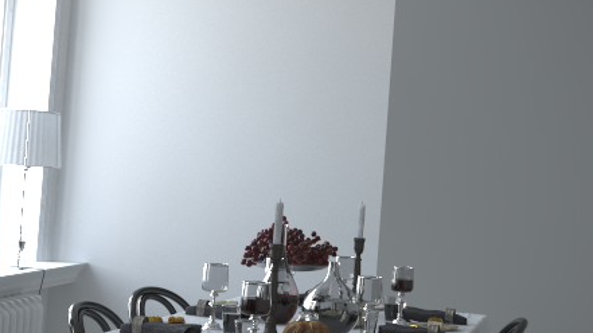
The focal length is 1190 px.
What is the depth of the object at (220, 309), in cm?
421.5
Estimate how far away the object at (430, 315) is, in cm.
459.3
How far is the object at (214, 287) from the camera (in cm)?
391.2
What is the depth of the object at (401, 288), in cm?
440.3
